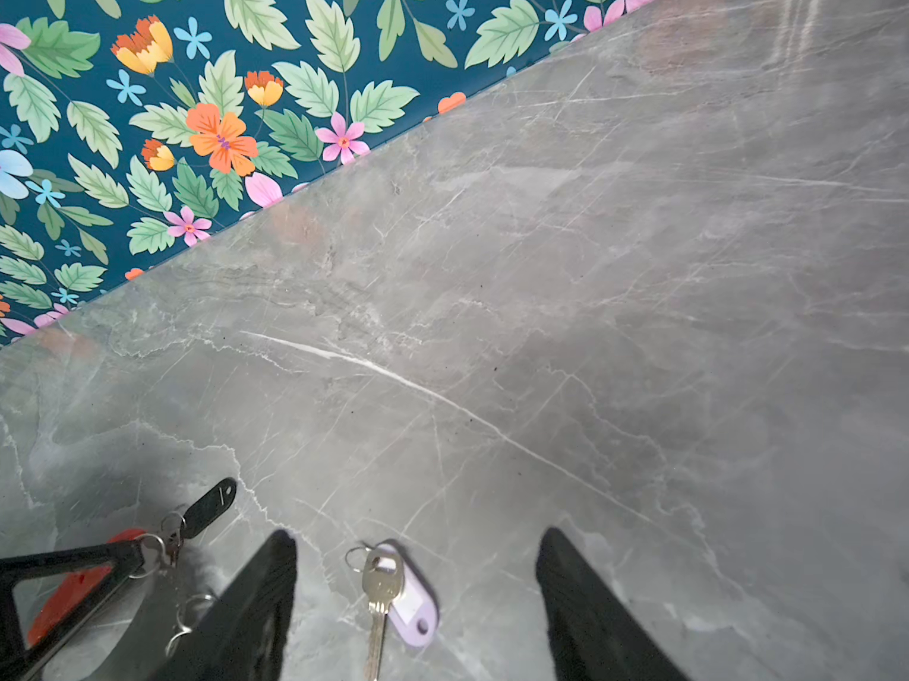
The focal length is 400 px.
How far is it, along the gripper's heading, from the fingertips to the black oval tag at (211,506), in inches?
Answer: about 5.4 in
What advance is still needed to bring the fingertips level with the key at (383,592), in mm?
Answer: about 62 mm
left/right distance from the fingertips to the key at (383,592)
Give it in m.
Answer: 0.013 m to the left
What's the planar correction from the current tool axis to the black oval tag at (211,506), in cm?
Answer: 14.2 cm to the left, 15.2 cm down
